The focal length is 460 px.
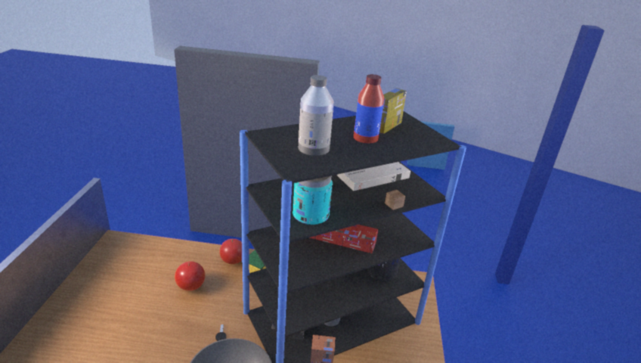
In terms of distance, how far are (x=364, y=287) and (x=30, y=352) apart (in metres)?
0.815

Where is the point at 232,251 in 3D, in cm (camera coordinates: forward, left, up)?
(136.9, 26.1, -20.7)

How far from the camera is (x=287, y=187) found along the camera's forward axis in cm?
80.7

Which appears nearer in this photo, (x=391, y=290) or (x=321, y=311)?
(x=321, y=311)

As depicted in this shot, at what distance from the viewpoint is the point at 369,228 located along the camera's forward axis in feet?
3.587

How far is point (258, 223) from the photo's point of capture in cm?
278.0

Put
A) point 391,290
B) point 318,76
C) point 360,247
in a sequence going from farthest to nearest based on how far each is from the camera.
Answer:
point 391,290 → point 360,247 → point 318,76

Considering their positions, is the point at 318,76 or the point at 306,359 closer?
the point at 318,76

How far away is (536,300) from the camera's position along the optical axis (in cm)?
256.4

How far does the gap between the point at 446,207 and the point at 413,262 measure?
178.2cm

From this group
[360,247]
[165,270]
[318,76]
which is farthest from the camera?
[165,270]

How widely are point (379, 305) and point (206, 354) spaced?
1.588ft

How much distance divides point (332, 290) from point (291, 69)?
140.7 centimetres

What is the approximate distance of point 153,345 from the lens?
113.5 centimetres

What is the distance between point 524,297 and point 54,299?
7.594ft

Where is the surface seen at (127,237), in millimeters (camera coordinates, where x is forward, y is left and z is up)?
(1482, 621, -181)

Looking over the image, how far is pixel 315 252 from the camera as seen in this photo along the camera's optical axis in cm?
106.3

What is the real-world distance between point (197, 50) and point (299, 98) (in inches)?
22.08

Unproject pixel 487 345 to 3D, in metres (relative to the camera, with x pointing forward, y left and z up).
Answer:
(2.266, -0.822, -0.808)

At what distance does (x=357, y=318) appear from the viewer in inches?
49.26

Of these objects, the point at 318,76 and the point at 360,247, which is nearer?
the point at 318,76

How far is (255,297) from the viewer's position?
1.299 m

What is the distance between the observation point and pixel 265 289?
1.137 metres
